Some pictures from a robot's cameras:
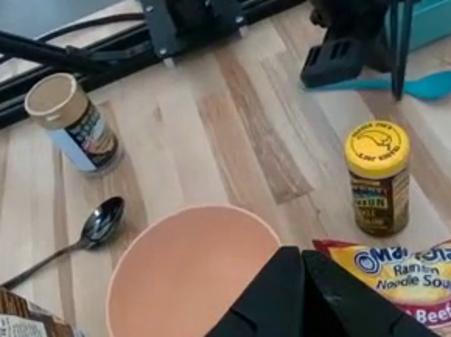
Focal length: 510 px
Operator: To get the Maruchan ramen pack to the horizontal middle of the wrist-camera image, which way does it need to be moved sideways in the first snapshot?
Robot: left
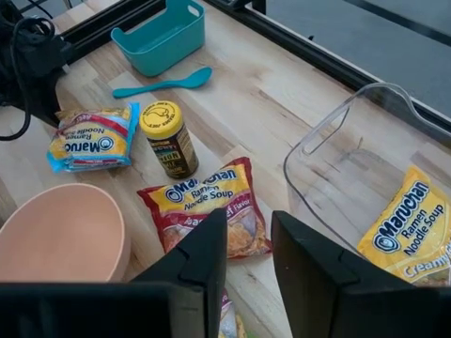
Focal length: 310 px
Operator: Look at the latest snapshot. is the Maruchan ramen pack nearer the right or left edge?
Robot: left
